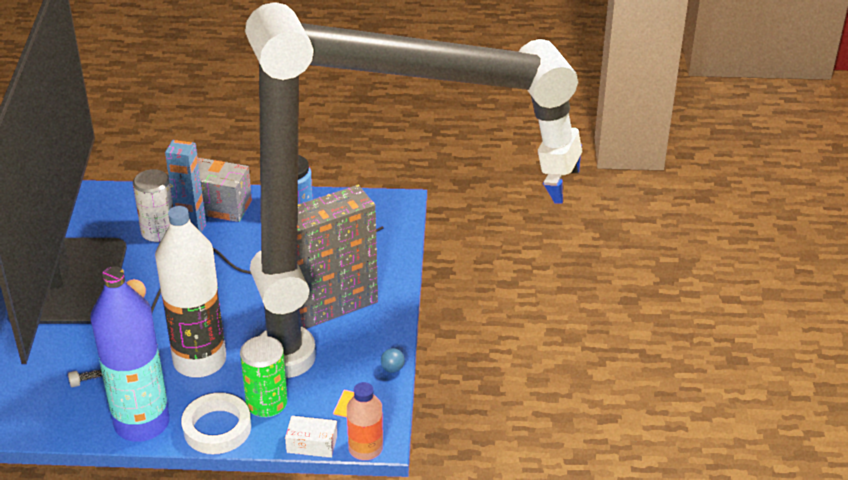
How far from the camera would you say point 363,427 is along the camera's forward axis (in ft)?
6.771

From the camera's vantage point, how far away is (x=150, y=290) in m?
2.407

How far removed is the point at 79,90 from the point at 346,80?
172.0cm

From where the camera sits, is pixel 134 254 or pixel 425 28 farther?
pixel 425 28

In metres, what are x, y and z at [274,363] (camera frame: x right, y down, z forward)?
(-0.229, 0.189, 2.108)

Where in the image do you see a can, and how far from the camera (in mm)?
[153,203], 2444 mm

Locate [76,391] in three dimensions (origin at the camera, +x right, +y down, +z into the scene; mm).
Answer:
(-562, 245, 2221)

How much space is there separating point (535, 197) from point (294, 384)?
5.226 ft

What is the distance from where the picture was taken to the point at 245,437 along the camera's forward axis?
84.28 inches

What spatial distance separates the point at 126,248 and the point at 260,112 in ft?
2.112

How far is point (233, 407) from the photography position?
2.174 m

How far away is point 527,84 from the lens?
6.884 ft

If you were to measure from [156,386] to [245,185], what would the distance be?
1.850 feet

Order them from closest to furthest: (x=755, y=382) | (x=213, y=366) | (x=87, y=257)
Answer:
(x=213, y=366) → (x=87, y=257) → (x=755, y=382)

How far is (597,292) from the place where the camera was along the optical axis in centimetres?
341.3

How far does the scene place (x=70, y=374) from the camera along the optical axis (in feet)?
7.271

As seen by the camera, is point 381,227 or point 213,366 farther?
point 381,227

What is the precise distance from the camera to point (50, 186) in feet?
7.461
